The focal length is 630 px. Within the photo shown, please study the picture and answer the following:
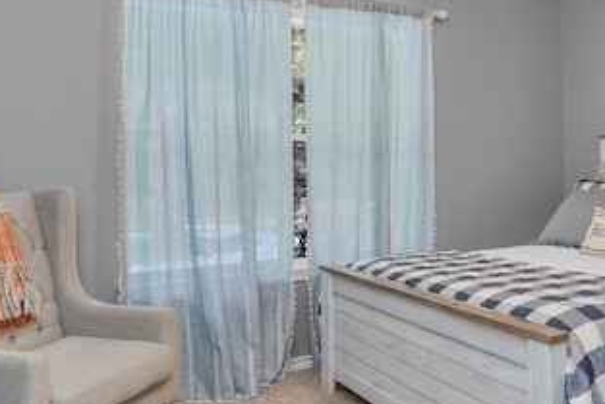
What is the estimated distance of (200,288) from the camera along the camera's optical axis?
10.6ft

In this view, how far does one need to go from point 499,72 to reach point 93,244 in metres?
2.66

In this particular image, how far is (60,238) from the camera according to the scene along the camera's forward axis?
287 cm

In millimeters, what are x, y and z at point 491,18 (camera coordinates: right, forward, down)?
(1258, 4032, -1221)

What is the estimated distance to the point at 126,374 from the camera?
2381 mm

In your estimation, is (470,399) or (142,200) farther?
(142,200)

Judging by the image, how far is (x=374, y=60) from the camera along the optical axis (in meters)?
3.60

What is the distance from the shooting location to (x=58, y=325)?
285 cm

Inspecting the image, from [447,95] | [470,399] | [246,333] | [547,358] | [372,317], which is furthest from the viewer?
[447,95]

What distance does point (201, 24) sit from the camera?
321cm

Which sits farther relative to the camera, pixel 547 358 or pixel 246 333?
pixel 246 333

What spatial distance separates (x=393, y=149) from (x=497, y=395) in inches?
75.5

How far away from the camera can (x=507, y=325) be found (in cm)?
189

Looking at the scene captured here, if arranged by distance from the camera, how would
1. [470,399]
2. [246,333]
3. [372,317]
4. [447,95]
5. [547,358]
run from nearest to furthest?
[547,358]
[470,399]
[372,317]
[246,333]
[447,95]

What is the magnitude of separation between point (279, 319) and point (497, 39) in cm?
230

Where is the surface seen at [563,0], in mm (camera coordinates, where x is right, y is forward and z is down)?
(1863, 4260, -1440)

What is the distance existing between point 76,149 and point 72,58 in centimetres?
41

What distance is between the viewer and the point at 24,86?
3013 mm

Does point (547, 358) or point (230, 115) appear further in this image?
point (230, 115)

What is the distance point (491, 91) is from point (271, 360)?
2189 mm

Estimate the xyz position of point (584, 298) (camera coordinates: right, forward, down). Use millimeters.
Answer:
(941, 2009, 325)

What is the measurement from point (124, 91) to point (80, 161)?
0.38 m

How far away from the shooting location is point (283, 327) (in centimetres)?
345
